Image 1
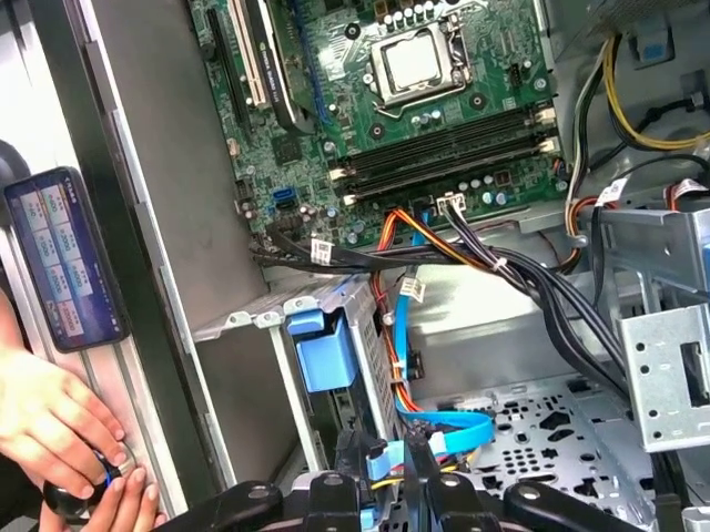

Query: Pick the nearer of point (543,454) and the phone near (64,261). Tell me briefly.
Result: Closer: point (543,454)
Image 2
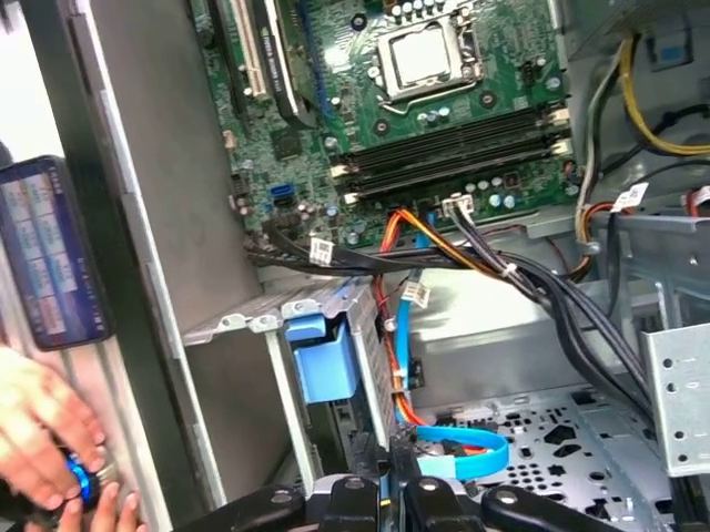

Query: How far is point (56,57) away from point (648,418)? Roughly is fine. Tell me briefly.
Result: Estimated: 305 mm.
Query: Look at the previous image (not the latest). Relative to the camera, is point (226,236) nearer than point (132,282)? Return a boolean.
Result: false
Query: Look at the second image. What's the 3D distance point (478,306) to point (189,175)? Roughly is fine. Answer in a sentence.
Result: The distance is about 228 mm.
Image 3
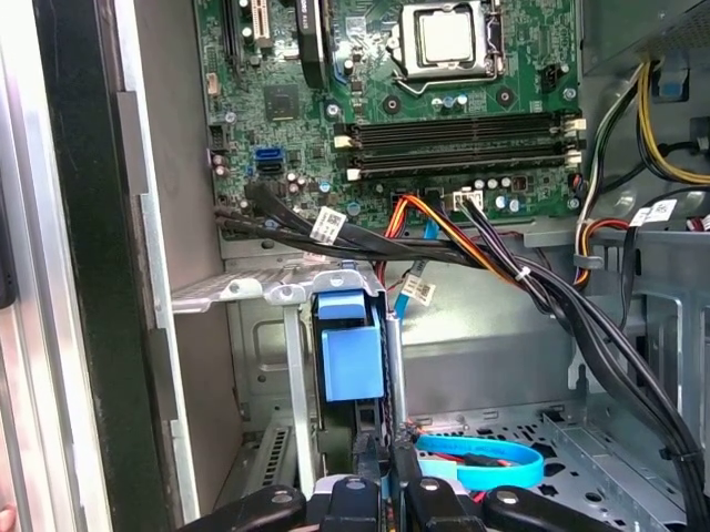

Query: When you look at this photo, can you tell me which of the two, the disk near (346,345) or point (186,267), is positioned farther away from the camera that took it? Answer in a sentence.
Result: I think point (186,267).
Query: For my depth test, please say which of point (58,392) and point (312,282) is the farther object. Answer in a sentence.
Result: Point (58,392) is farther.
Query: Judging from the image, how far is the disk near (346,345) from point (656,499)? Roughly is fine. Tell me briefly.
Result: Just about 190 mm.
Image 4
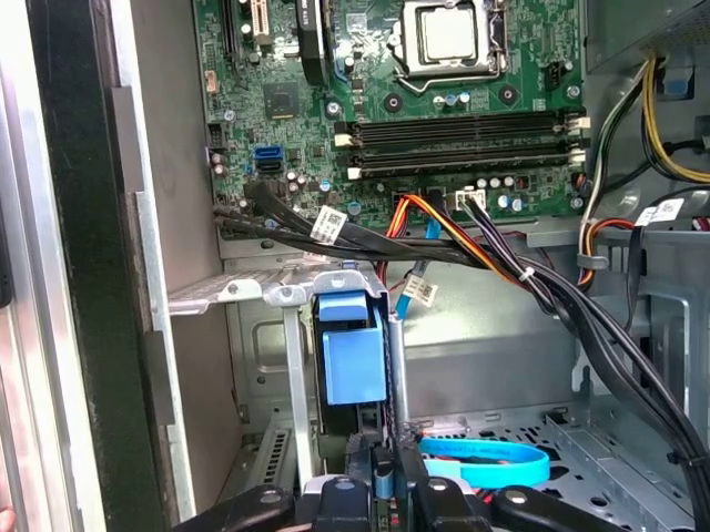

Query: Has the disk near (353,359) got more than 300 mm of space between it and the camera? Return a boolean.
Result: false
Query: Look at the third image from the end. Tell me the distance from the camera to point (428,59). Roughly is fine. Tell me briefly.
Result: Somewhere near 299 mm.
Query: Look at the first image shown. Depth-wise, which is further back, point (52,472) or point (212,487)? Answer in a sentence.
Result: Point (52,472) is further.
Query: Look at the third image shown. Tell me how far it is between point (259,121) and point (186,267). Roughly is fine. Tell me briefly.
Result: Roughly 111 mm in a straight line.
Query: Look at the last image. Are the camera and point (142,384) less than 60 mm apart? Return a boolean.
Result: false
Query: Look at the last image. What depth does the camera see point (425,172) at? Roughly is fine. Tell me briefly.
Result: Looks like 281 mm.
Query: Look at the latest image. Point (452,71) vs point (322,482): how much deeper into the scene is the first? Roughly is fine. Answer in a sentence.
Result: Point (452,71) sits 163 mm further back.
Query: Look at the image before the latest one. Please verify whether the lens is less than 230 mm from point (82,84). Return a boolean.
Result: true
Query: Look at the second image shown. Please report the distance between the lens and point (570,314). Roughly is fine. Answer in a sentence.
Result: I'd estimate 234 mm.
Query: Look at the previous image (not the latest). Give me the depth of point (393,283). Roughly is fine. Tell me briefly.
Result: Roughly 264 mm.
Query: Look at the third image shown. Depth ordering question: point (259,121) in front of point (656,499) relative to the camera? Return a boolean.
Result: false
